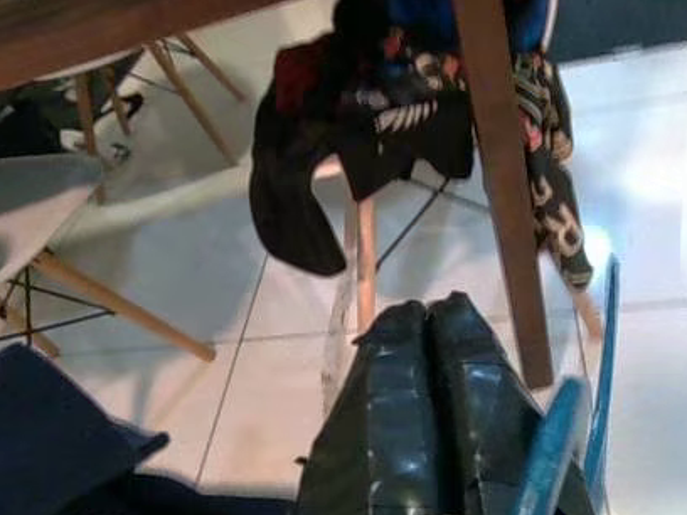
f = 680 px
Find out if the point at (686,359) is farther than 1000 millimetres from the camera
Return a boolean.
False
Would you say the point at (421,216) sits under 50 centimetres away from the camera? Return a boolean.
False
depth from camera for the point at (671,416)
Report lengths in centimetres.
82.5 centimetres
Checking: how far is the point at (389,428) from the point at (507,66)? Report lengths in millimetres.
571 millimetres
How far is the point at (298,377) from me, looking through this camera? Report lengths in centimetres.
102.4 centimetres
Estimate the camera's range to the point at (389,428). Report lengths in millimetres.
69 millimetres
